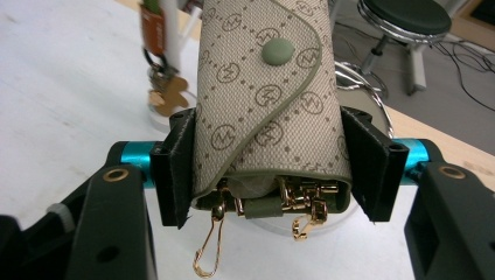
Wider than 2.8 cm? I mean the green snap button at pixel (278, 53).
Answer: no
Along the viewing direction, how far away is the pouch at pixel (265, 87)? A rough figure will do.
Answer: 9 cm
